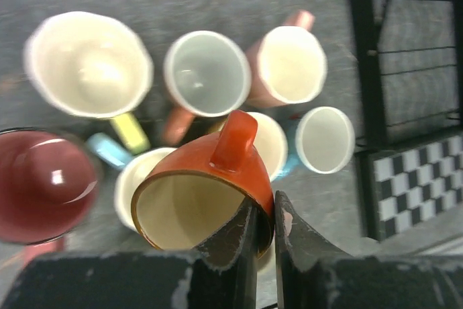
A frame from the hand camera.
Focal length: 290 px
### If an outpainting tool extended the scene outward past the orange mug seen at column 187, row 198, away from the blue cup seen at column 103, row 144, which border would grow, left or right?
right

### If the camera were level and pointing due north, would the blue cup be toward the west or east?
west

### If the photo is cropped starting at the lower edge, would the blue cup be removed before the orange mug?
no

### If the blue cup and the orange mug were towed in a line straight toward the camera, would the blue cup be in front?
no

### Scanning this photo from bottom to top, which do you reach first, the blue cup or the orange mug?
the orange mug

